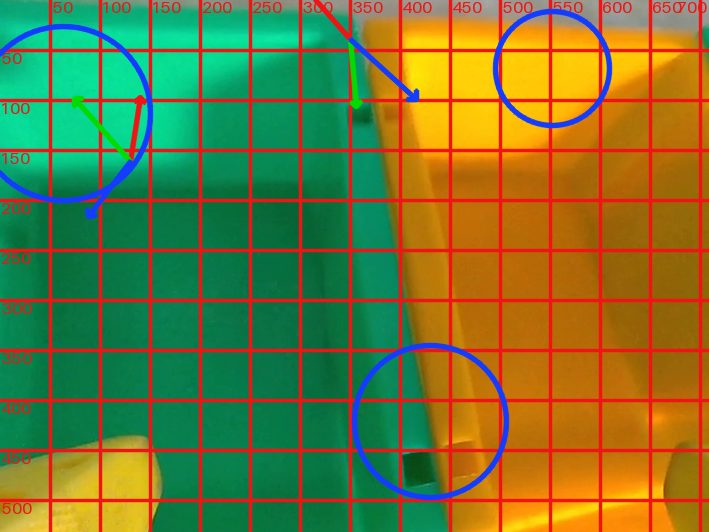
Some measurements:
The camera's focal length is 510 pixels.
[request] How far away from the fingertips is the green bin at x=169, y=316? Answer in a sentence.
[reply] The gap from the gripper tips to the green bin at x=169, y=316 is around 125 mm.
